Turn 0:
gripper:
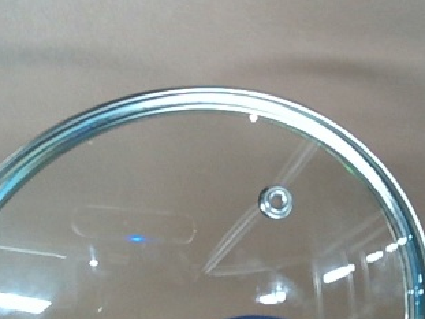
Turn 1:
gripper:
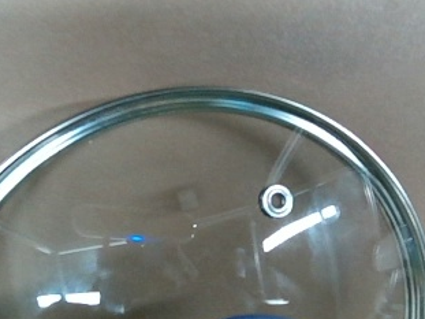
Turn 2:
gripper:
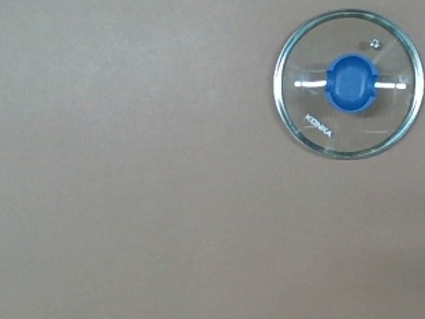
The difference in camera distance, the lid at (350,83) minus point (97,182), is -5 inches.
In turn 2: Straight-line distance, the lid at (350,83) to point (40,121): 15 inches.
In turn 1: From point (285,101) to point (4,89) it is 4 inches.
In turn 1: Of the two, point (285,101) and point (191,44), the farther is point (191,44).
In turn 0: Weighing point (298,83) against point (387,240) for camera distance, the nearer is point (387,240).
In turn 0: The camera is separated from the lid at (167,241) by 14 inches.
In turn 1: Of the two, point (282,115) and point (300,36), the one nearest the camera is point (282,115).
